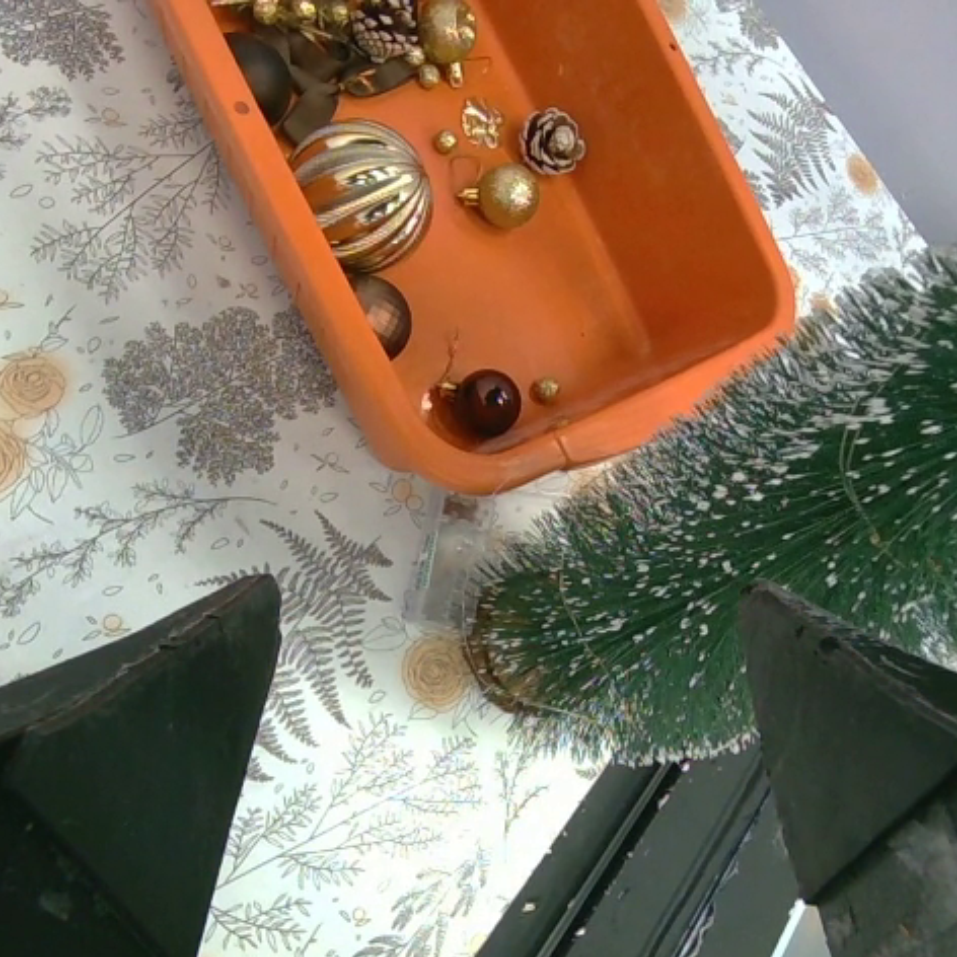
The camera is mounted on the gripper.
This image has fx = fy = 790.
<question>Camera view: the orange tray at (643, 284) left or right of the gripper?</question>
<answer>right</answer>
<question>How far ahead of the fingertips, along the gripper's axis, is the orange tray at (643, 284) (cm)? A rough figure will do. Just the number.</question>
<answer>36</answer>
<question>In this picture, the pinecone at (554, 146) is left of the gripper or right?</question>
<answer>right</answer>
<question>How far should the end effector advance along its axis to be level with the pinecone at (554, 146) (cm)? A rough figure will do. Just the number.</question>
<answer>41</answer>
